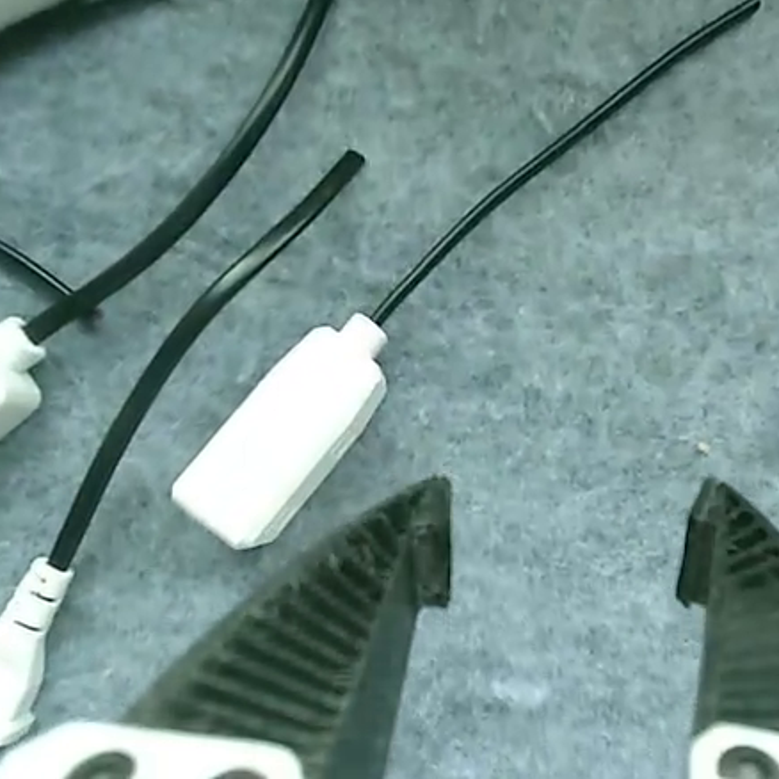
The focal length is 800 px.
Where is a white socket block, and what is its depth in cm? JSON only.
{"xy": [281, 433], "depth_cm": 17.1}
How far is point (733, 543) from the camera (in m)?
0.113
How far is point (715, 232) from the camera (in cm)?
20.8
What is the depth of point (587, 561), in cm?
19.7
